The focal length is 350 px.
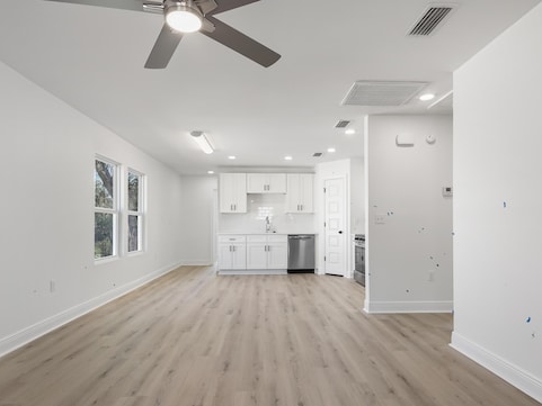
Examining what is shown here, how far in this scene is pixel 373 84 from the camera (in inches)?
128

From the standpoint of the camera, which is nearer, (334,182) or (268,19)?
(268,19)

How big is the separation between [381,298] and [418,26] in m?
3.00

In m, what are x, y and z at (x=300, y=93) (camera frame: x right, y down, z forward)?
(0.30, -1.11, 3.51)

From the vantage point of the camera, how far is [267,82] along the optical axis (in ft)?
10.6

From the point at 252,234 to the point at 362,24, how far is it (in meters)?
5.70

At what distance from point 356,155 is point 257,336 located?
4.61 m

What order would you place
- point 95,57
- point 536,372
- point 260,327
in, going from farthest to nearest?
point 260,327 > point 95,57 > point 536,372

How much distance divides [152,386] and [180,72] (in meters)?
2.44

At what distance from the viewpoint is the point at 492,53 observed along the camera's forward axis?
2525mm

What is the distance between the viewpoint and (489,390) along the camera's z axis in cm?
222

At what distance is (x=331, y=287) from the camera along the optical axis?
234 inches

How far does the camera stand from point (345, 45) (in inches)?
101

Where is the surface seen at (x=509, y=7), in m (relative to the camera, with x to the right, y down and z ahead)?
(1.47, -1.21, 2.11)

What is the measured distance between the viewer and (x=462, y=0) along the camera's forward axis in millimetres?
2030

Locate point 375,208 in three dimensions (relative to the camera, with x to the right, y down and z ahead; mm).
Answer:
(1266, 68, 4153)

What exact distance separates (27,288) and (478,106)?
4.18 meters

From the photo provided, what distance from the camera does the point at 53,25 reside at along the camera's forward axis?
7.62ft

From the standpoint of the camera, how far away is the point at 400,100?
3.63 metres

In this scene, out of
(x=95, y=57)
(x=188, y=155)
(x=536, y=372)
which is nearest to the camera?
(x=536, y=372)

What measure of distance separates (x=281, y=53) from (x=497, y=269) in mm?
2270

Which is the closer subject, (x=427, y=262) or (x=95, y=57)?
(x=95, y=57)

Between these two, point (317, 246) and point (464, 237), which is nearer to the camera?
point (464, 237)
